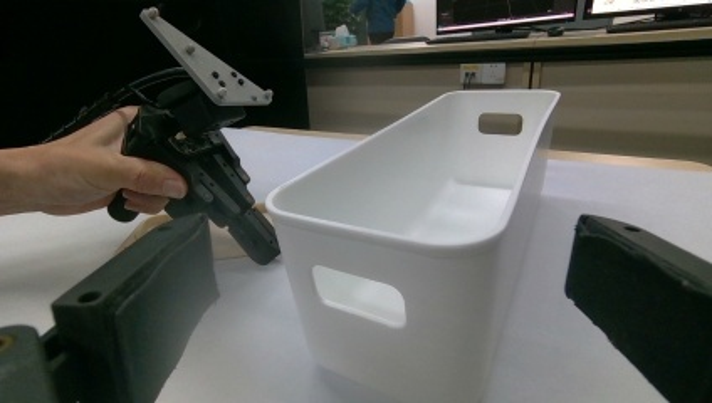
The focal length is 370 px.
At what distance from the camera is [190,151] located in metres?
0.255

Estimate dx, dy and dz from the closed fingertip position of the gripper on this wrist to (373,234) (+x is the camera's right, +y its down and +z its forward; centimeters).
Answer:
(-0.3, 0.5, 1.2)

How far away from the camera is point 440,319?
0.131 metres

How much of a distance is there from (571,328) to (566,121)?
54.73 inches

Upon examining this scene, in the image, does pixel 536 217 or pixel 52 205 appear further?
pixel 536 217

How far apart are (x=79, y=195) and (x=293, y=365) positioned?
0.631ft

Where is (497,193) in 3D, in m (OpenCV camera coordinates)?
(0.141, -0.006, 0.360)

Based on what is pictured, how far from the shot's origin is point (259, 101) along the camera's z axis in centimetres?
25.9

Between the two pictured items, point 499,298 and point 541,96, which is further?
point 541,96

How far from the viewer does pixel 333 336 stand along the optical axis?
16.9cm

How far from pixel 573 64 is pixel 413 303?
1465mm

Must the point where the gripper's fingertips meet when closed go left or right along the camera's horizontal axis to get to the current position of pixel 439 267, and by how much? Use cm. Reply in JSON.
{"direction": "right", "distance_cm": 1.9}

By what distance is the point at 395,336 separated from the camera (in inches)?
5.75

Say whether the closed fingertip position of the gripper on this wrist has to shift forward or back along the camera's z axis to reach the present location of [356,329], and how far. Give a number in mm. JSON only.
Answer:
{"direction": "forward", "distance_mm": 44}

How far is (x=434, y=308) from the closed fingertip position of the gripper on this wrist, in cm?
4.1

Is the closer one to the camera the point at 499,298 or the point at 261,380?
the point at 499,298

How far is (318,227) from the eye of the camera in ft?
0.450

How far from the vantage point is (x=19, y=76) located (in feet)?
3.625

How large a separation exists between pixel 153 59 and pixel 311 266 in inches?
63.81

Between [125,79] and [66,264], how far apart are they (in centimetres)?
132.2

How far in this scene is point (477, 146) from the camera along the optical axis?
1.207ft

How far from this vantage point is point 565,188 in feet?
1.182

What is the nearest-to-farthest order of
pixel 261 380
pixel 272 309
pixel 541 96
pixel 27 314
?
pixel 261 380 → pixel 272 309 → pixel 27 314 → pixel 541 96

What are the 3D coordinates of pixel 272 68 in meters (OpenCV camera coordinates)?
(-0.346, -0.556, 1.527)

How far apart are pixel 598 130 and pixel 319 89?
1229 mm

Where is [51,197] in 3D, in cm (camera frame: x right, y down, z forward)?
(-21.1, -0.2, 25.0)

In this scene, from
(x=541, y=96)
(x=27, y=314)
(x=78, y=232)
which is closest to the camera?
(x=27, y=314)
